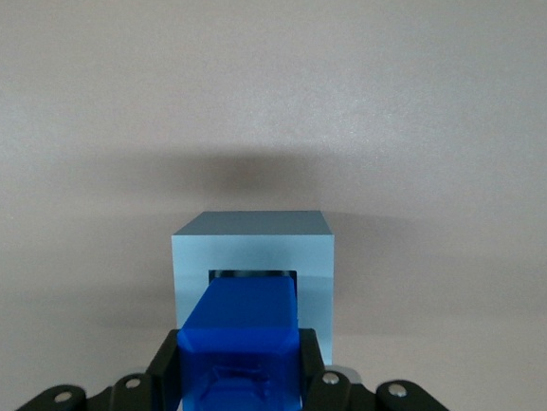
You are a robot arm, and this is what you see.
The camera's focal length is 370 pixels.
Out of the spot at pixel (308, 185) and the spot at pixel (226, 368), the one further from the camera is the spot at pixel (308, 185).
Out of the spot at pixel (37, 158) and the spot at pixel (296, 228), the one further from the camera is the spot at pixel (37, 158).
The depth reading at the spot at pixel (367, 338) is 29.5 centimeters.
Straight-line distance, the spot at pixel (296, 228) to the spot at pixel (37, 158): 21.4 centimeters.
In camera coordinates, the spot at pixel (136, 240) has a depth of 28.9 centimeters.
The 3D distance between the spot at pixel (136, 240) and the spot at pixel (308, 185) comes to 14.3 centimeters.
